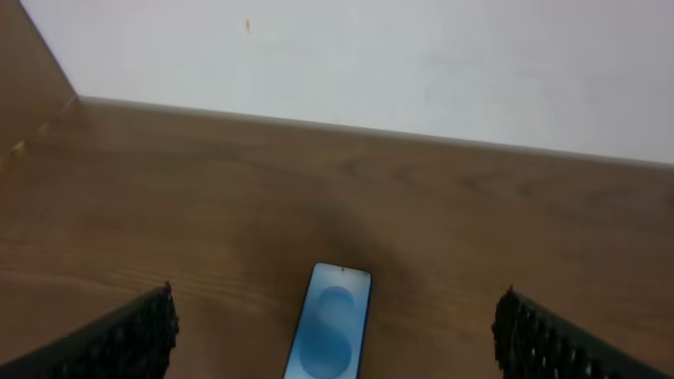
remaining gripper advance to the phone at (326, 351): 7.1 in
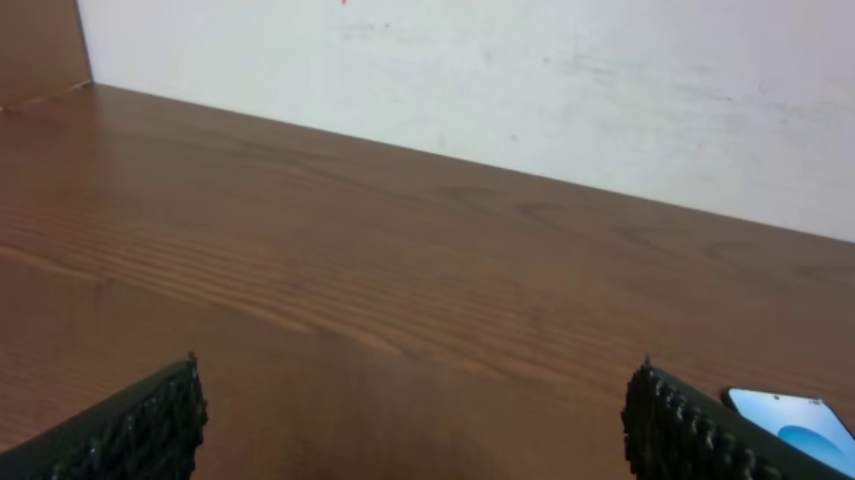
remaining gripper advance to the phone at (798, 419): 6.1 in
